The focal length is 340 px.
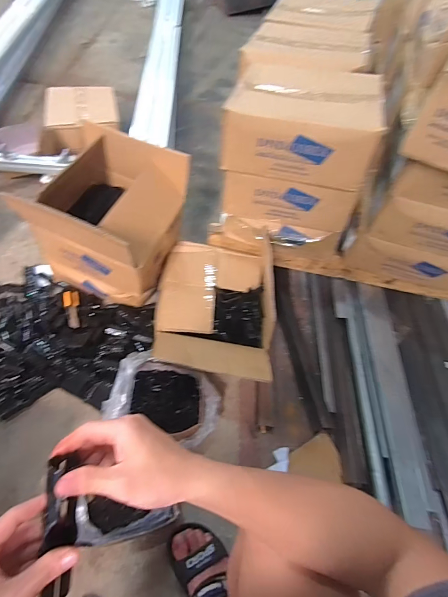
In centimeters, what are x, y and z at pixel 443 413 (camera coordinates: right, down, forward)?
(55.0, 29.1, 93.1)

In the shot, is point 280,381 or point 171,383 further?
point 280,381

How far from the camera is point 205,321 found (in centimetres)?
86.3

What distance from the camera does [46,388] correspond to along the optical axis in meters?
0.818

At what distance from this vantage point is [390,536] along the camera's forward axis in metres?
0.350

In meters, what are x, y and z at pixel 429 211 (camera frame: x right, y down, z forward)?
(0.453, -0.195, 0.807)

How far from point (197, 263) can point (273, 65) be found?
52.6 centimetres

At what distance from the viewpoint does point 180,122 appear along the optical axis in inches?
61.60

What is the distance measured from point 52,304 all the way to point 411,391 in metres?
0.985

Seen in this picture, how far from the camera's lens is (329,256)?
3.358ft

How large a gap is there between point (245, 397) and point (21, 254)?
2.753 ft

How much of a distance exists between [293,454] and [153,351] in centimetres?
44.2

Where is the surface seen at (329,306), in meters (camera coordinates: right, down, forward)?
(0.314, 0.024, 1.074)

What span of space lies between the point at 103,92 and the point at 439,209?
134.7 centimetres

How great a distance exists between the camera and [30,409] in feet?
2.608

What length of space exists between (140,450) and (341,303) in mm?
873

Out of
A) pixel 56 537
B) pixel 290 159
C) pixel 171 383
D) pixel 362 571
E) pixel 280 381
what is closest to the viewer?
pixel 56 537

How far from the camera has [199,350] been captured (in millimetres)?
781

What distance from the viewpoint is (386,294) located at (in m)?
1.109

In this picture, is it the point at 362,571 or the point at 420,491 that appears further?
the point at 420,491

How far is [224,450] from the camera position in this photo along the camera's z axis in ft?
2.809

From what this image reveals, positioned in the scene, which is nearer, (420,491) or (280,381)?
(420,491)

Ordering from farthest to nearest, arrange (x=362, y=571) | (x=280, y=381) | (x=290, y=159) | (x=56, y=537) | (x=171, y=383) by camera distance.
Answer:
(x=280, y=381), (x=171, y=383), (x=290, y=159), (x=362, y=571), (x=56, y=537)
